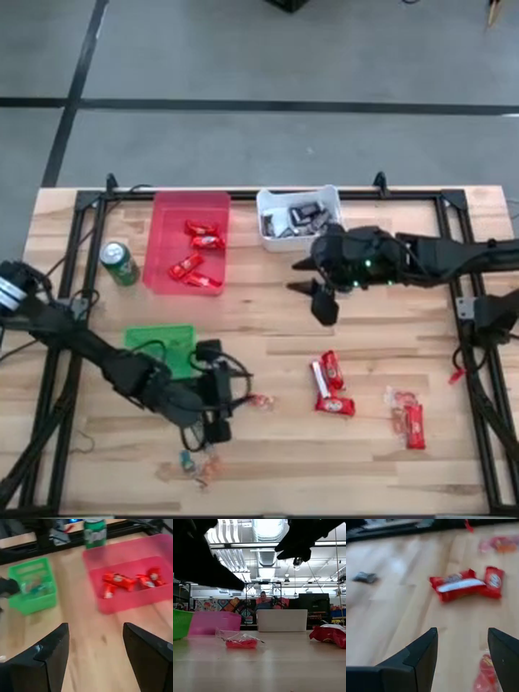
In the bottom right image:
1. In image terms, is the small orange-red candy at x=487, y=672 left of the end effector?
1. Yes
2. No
2
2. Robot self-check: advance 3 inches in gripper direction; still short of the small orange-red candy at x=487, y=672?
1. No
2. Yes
1
